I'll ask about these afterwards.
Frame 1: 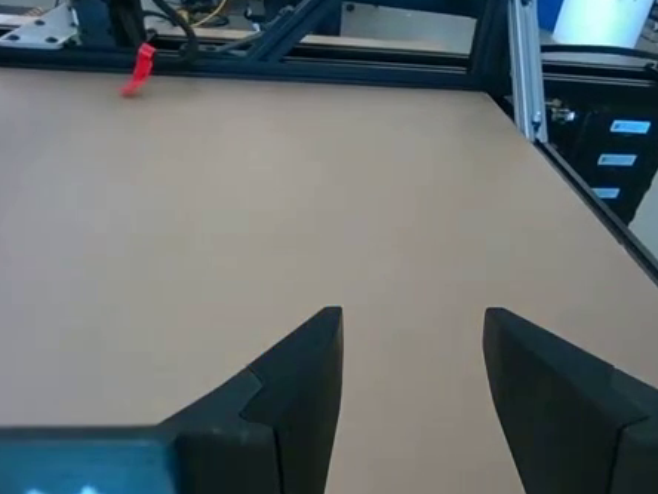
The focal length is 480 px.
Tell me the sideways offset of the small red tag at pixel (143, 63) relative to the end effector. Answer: 20.9 centimetres to the left
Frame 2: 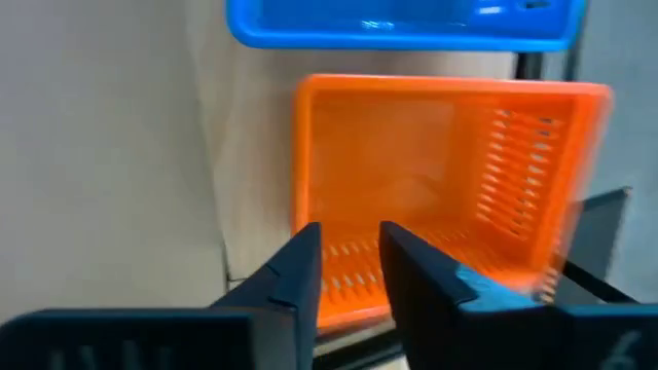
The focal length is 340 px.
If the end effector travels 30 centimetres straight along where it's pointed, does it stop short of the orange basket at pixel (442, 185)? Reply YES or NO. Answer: NO
